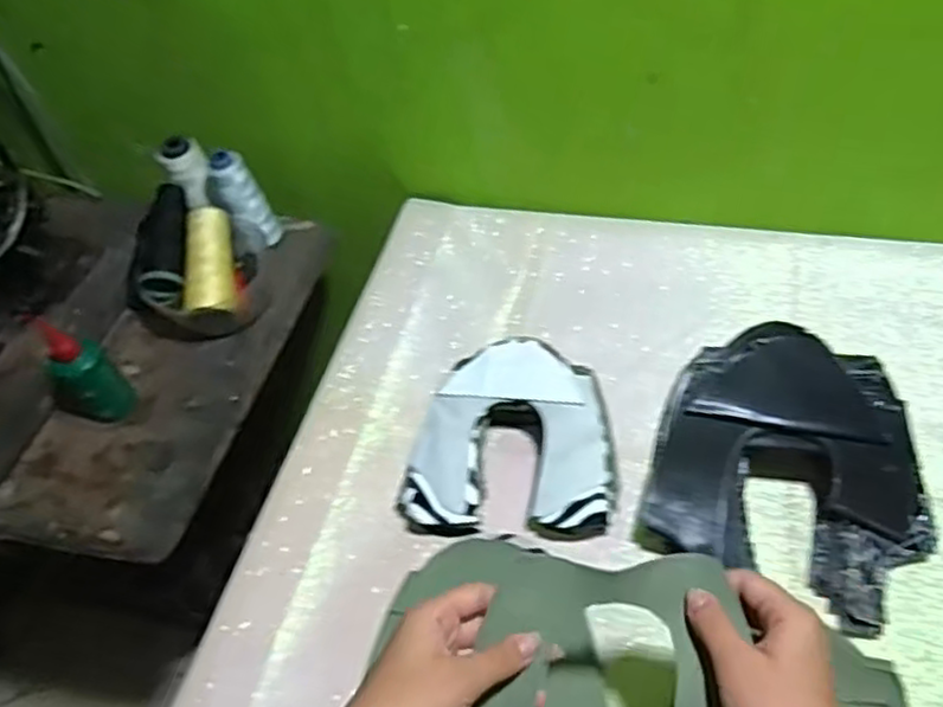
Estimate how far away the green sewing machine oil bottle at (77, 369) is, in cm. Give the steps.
Opposite edges: (31, 317), (133, 411)
Physical size: about 12.3 cm
Size in the image = sqrt((133 - 31)^2 + (411 - 317)^2) = 139 px
Focal length: about 800 px
Distance from the camera = focal length * physical size / size in the image = 800 * 12.3 / 139 = 70.8 cm
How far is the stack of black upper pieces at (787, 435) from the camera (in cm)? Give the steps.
Opposite edges: (658, 425), (936, 543)
Physical size: about 22.5 cm
Size in the image = sqrt((936 - 658)^2 + (543 - 425)^2) = 302 px
Distance from the camera = focal length * physical size / size in the image = 800 * 22.5 / 302 = 59.6 cm
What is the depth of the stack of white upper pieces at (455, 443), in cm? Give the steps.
Opposite edges: (401, 483), (617, 482)
Physical size: about 17.7 cm
Size in the image = sqrt((617 - 401)^2 + (483 - 482)^2) = 216 px
Distance from the camera = focal length * physical size / size in the image = 800 * 17.7 / 216 = 65.6 cm
